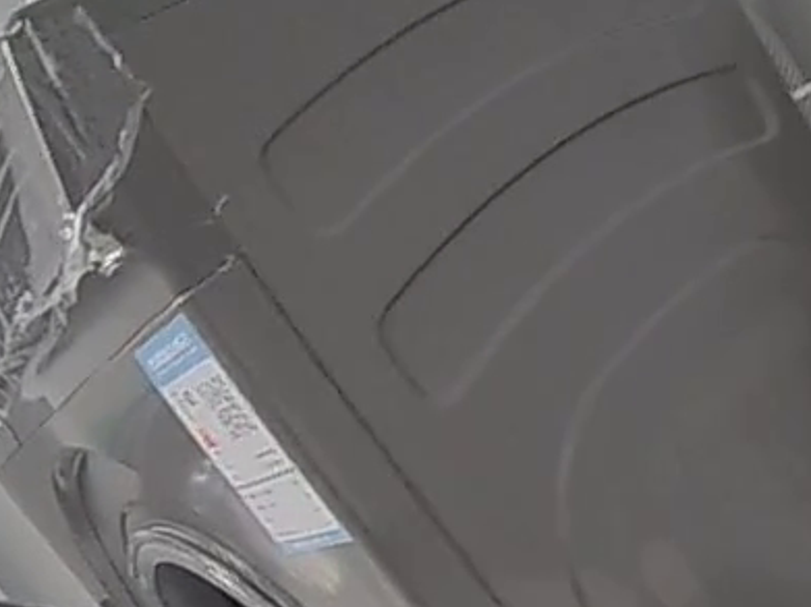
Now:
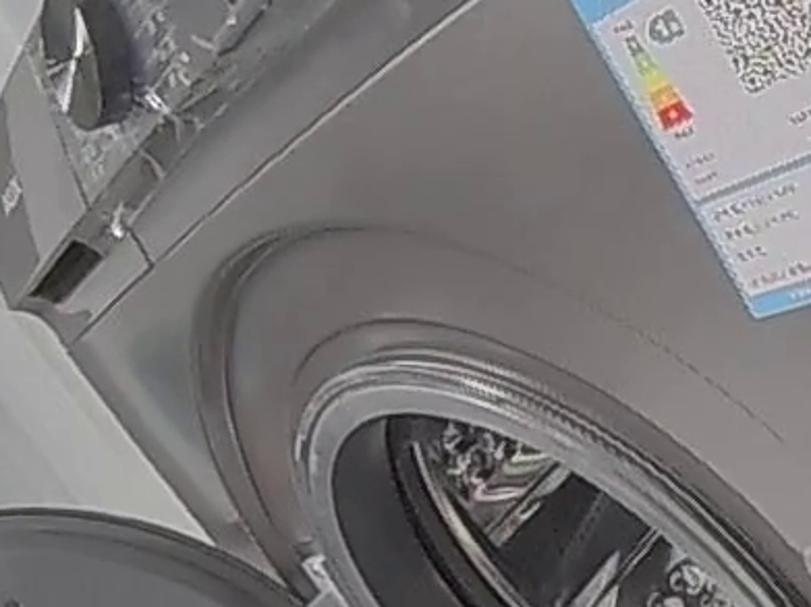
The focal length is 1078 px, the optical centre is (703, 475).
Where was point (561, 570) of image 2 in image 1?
out of view
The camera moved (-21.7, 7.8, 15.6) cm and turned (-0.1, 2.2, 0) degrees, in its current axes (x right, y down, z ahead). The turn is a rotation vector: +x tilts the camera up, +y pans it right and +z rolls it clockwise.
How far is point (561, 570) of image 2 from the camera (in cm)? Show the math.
Same point in image 1: out of view, so can't triangulate
Estimated depth ≈ 76.6 cm
